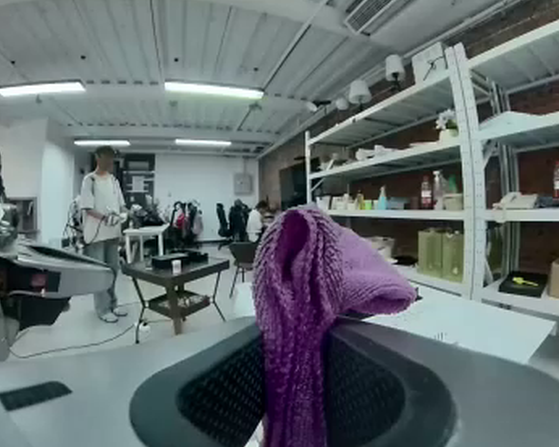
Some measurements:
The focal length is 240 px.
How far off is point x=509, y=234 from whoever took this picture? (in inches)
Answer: I'd say 50.8 in.
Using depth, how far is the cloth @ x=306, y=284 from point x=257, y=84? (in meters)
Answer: Looks like 3.811 m.
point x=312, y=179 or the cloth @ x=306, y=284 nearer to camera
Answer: Closer: the cloth @ x=306, y=284
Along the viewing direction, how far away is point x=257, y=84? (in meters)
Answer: Roughly 3.272 m from the viewpoint.
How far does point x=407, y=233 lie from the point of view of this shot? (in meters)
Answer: That's 2.271 m.
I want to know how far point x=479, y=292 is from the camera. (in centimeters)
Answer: About 107.6 cm.
